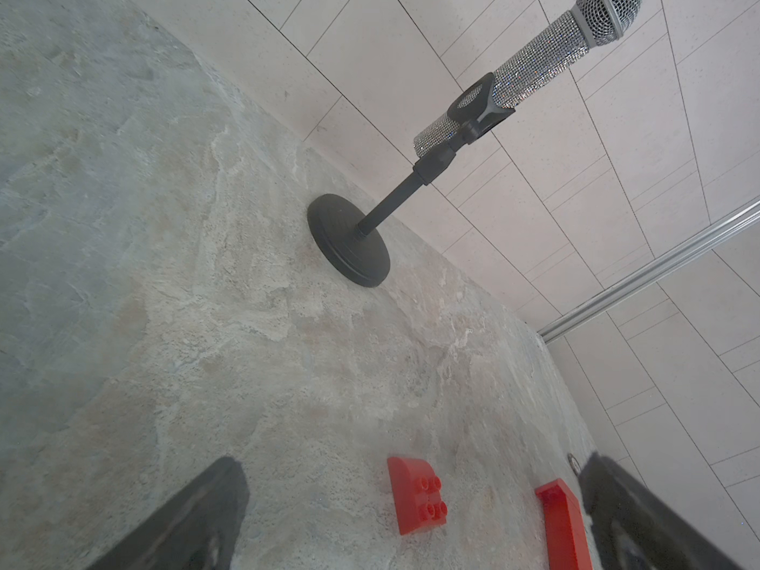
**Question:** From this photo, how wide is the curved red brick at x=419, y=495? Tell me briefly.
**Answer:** 3.6 cm wide.

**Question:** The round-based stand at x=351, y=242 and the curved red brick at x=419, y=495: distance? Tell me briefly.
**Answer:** About 21.9 cm apart.

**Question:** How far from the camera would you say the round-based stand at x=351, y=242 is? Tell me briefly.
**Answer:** Estimated at 37.0 cm.

